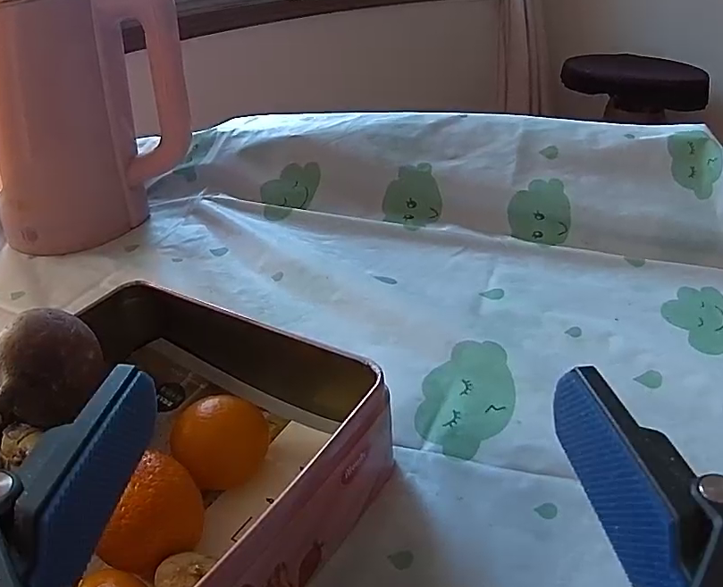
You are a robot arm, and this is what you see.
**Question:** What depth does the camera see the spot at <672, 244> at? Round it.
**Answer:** 0.32 metres

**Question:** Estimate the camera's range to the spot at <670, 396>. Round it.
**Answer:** 0.22 metres

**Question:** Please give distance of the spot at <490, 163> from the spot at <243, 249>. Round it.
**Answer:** 0.18 metres

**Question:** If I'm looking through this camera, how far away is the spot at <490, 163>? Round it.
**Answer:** 0.37 metres

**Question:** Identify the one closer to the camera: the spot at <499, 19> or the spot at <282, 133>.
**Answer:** The spot at <282, 133>

